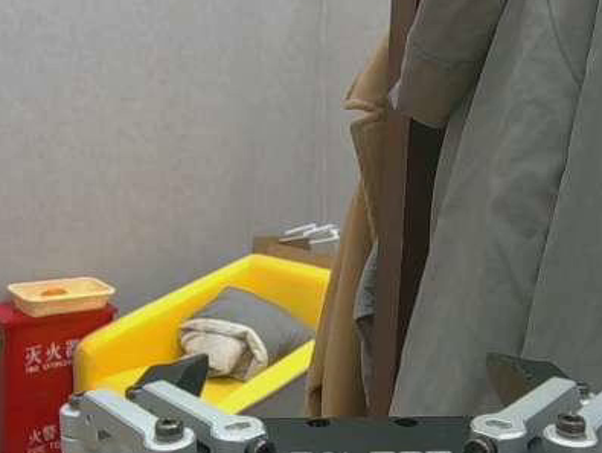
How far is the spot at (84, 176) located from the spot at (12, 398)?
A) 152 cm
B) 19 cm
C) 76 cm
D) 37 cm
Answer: C
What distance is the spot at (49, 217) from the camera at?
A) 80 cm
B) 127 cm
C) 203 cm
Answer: C
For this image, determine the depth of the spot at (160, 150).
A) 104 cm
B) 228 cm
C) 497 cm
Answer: B
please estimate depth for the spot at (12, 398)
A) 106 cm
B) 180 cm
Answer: B
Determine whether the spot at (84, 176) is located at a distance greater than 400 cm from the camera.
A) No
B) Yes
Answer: A
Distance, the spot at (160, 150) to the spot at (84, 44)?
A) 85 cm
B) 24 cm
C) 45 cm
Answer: C
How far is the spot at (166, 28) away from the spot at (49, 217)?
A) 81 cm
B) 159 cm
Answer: A
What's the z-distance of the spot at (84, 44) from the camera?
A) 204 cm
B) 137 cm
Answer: A
